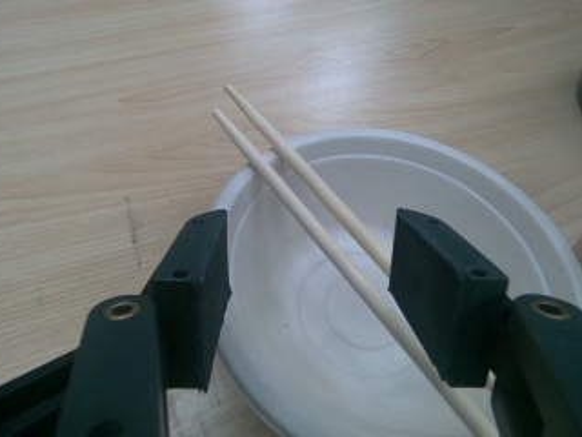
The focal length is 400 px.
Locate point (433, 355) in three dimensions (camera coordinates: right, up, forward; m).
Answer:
(0.030, -0.029, 0.085)

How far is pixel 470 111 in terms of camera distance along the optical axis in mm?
271

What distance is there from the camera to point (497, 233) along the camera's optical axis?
0.542 ft

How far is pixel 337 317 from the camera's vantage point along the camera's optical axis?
0.559ft

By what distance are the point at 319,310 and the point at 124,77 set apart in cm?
20.3

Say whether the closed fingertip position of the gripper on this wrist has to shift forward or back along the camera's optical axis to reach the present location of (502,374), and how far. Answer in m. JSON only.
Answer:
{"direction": "back", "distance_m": 0.041}

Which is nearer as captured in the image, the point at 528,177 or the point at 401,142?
the point at 401,142

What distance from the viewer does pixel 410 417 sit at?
137 mm

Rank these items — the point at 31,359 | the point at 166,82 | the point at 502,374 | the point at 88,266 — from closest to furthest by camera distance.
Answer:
the point at 502,374 < the point at 31,359 < the point at 88,266 < the point at 166,82

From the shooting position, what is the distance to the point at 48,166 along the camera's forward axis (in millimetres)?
206

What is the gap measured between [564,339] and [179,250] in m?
0.070

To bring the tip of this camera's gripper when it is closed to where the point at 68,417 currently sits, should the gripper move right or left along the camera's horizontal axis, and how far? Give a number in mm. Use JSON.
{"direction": "left", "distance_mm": 31}

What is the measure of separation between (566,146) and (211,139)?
0.224m

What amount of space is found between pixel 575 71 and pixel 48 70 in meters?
0.388

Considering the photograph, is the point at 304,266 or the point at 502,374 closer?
the point at 502,374

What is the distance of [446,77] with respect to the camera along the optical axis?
293 millimetres

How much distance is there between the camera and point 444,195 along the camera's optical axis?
175 millimetres

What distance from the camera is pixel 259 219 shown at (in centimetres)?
16.0

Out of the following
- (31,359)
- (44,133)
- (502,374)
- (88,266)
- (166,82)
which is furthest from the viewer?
(166,82)

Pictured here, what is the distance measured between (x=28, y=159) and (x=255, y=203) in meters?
0.142

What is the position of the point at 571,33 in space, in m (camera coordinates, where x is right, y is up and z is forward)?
(0.242, 0.160, 0.351)

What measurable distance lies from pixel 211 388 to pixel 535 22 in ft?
1.317

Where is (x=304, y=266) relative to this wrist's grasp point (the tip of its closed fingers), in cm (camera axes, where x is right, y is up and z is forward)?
(0.2, -1.4, 6.5)

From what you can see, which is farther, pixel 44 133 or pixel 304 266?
pixel 44 133

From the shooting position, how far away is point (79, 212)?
7.54 inches

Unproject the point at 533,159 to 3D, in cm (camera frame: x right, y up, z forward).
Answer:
(14.9, 3.6, 24.9)

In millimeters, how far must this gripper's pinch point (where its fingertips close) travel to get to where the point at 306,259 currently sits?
68
